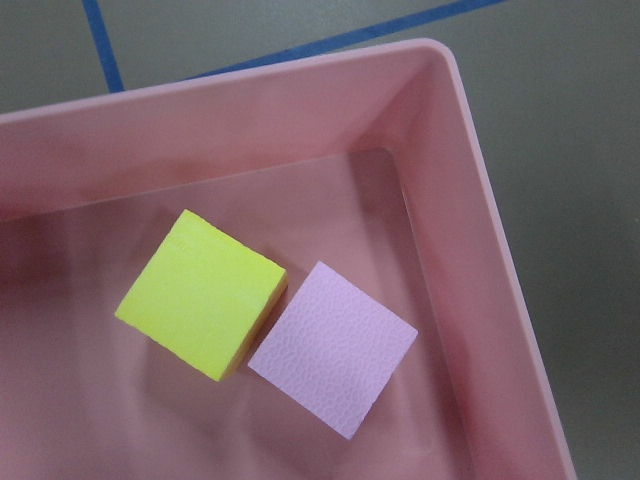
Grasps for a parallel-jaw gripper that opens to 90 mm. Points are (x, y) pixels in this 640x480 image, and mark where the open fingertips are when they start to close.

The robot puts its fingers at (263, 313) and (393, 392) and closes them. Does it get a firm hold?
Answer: Yes

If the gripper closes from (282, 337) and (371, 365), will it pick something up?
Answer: No

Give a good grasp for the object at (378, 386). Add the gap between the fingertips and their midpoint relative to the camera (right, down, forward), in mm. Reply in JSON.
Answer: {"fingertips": [[270, 303], [393, 392]], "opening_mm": 87, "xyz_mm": [6, 63, 268]}

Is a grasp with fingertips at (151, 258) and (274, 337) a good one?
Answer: No

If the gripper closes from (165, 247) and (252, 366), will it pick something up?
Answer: No

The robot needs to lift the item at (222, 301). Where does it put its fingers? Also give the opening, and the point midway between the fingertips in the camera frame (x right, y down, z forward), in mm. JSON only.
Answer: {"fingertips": [[144, 341], [270, 250]], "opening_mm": 90, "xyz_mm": [-66, 34, 275]}

